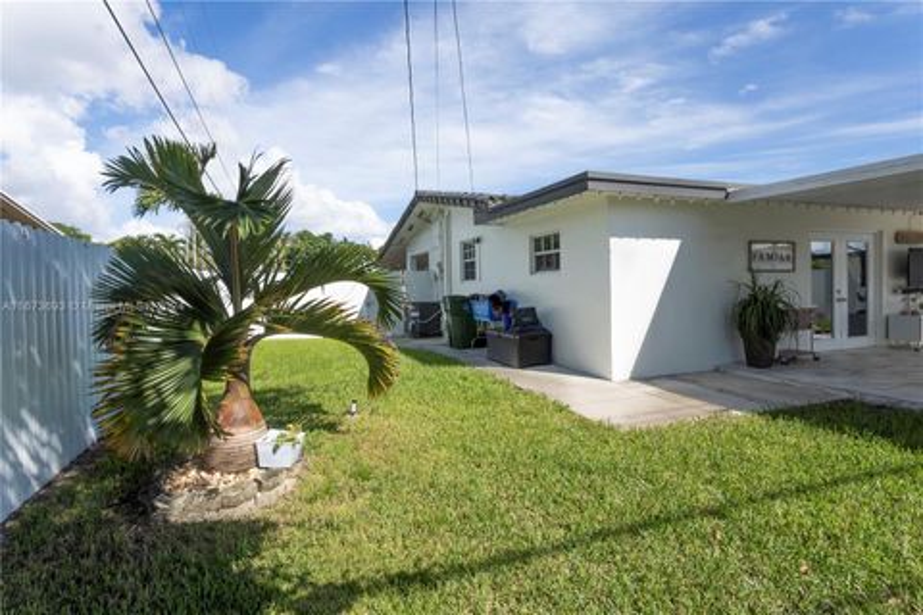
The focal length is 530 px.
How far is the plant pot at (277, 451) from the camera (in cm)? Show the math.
Opposite edges: (254, 444), (304, 444)
Actual span ≈ 37.4 cm
Span in pixels = 304 - 254 = 50 px
Depth = focal length × actual span / span in pixels = 530 × 37.4 / 50 = 396.4 cm
